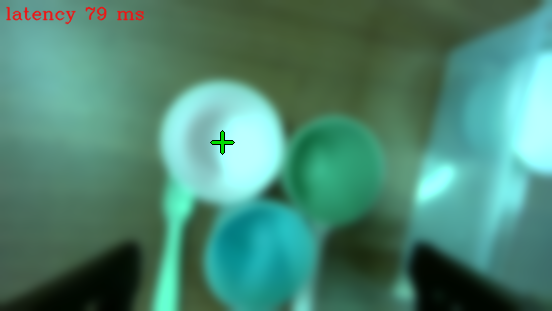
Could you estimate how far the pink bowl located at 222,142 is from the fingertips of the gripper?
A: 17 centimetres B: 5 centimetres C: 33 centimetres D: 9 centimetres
A: 17 centimetres

